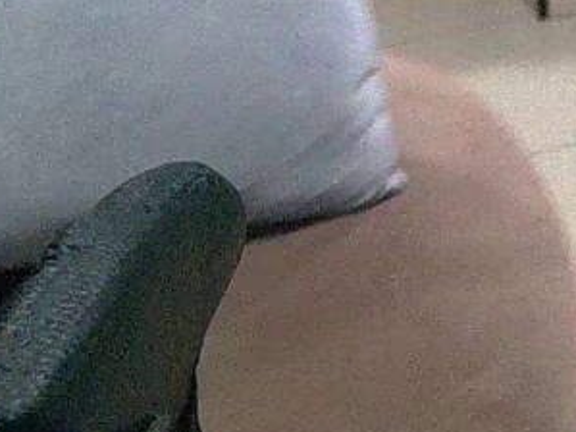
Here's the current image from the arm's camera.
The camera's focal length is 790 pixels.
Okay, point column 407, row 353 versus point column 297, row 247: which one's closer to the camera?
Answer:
point column 407, row 353
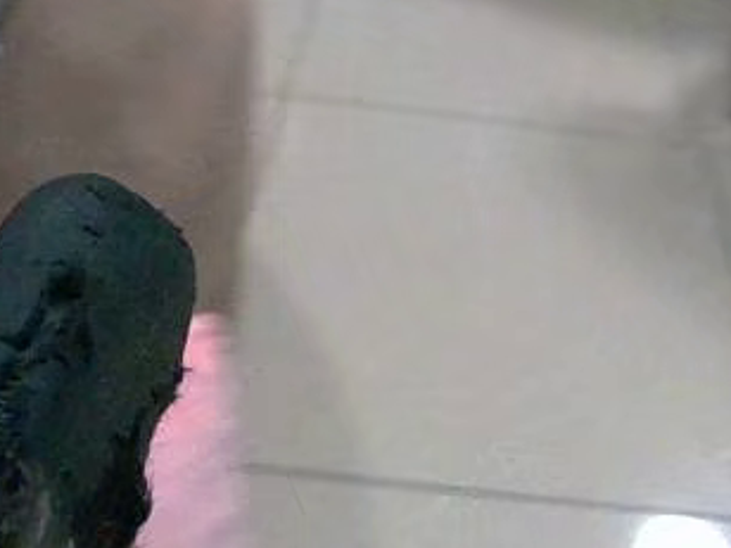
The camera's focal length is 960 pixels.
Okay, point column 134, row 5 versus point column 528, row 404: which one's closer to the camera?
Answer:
point column 134, row 5
